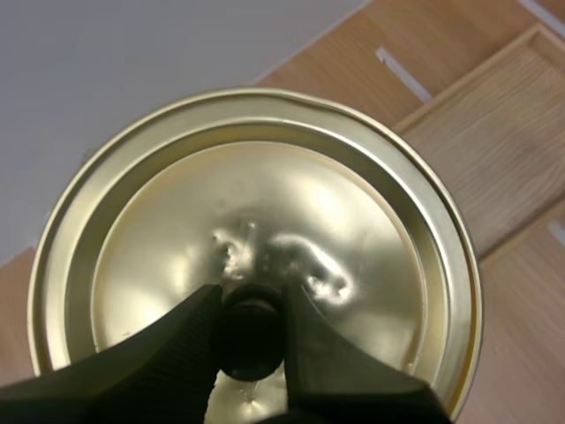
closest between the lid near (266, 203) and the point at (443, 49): the lid near (266, 203)
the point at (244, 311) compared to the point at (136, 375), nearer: the point at (136, 375)
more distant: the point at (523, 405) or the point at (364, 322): the point at (523, 405)
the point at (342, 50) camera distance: 15.7in
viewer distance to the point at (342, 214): 5.5in
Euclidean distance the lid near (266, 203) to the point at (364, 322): 2.5in
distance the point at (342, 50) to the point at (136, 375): 16.1in
